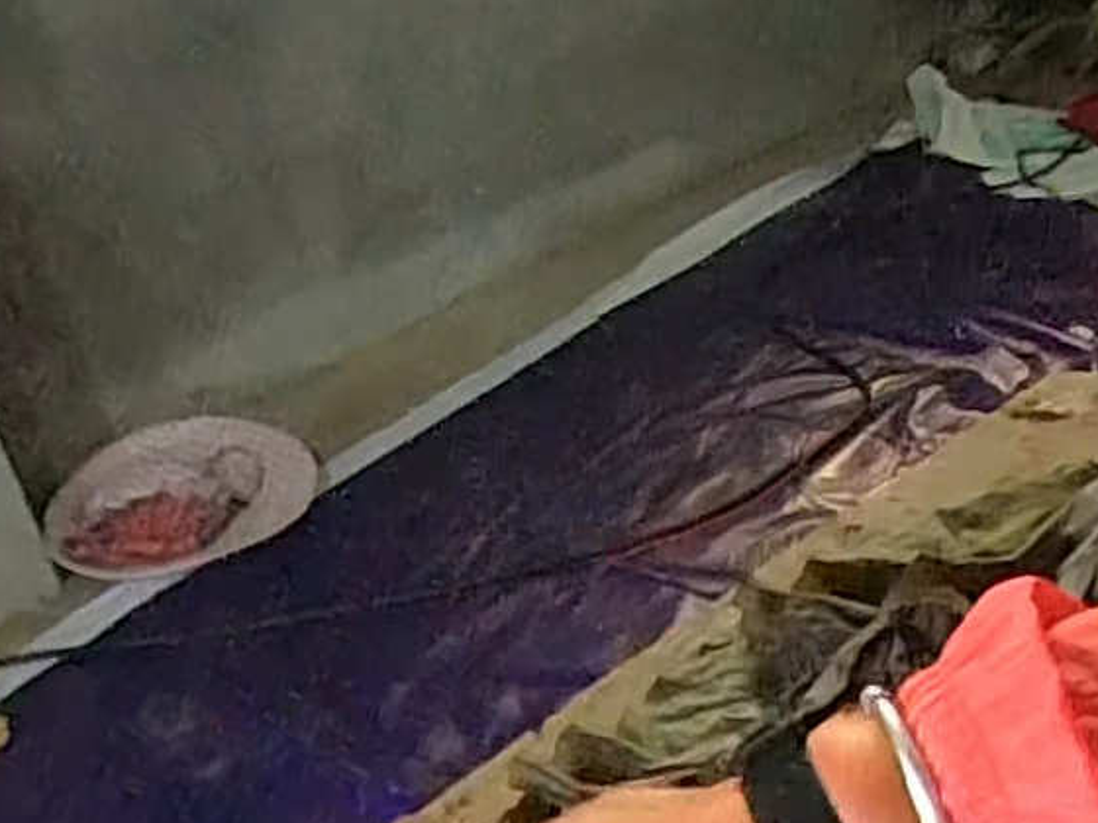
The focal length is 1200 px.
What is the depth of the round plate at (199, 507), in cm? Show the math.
Edge pixels: (44, 539), (312, 450)
Actual size ~ 37.2 cm
Apparent size = sqrt((312 - 44)**2 + (539 - 450)**2) = 282 px
Distance = focal length * actual size / apparent size = 1200 * 37.2 / 282 = 158.3 cm
